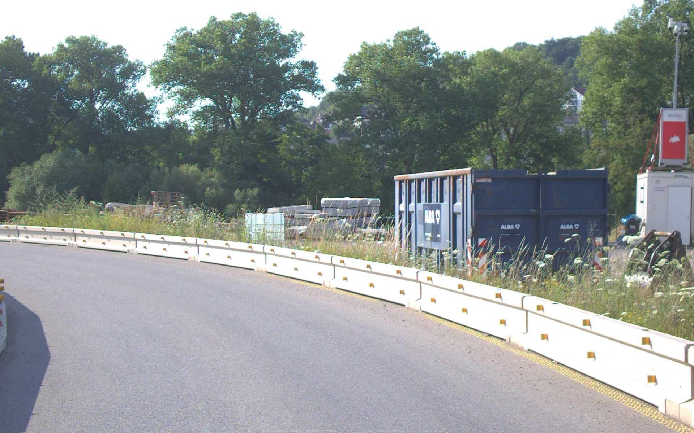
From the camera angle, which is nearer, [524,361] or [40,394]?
[40,394]

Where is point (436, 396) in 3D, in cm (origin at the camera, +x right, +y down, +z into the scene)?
(70, 139, 938)

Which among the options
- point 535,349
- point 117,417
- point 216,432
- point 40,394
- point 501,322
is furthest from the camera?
point 501,322

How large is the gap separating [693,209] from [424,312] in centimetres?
3186

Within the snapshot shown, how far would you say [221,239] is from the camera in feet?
87.6

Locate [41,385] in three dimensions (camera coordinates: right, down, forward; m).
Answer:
(-2.46, 1.40, 10.06)

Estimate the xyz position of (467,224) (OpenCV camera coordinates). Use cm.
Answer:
(227, 22, 2285)

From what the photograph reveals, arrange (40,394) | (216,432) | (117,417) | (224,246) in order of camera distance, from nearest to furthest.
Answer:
(216,432) → (117,417) → (40,394) → (224,246)

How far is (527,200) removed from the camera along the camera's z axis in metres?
21.7

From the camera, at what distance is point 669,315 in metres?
10.9

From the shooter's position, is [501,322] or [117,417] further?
[501,322]

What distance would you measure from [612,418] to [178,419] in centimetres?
300

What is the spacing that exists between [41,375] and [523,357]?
173 inches

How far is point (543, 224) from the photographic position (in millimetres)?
21784

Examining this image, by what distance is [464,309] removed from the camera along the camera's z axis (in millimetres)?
14660

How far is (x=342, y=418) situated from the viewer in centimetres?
855

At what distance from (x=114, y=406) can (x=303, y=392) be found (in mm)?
1463

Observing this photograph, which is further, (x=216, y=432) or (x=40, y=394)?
(x=40, y=394)

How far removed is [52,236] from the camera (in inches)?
1427

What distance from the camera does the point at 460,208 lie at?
23149 mm

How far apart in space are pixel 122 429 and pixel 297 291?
1123 centimetres

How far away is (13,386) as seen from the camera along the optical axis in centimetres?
1002

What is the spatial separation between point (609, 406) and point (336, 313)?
7.13 metres
